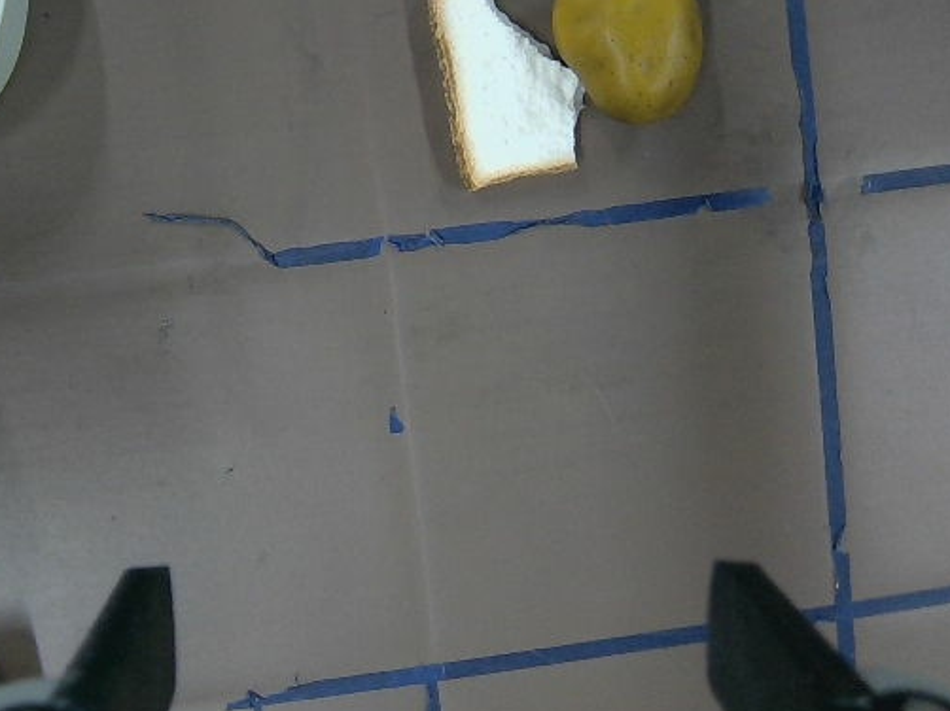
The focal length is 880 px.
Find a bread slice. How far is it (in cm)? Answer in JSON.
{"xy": [513, 99], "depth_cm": 44.9}
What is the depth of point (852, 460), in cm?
49.0
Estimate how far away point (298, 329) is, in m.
0.470
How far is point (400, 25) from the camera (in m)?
0.459
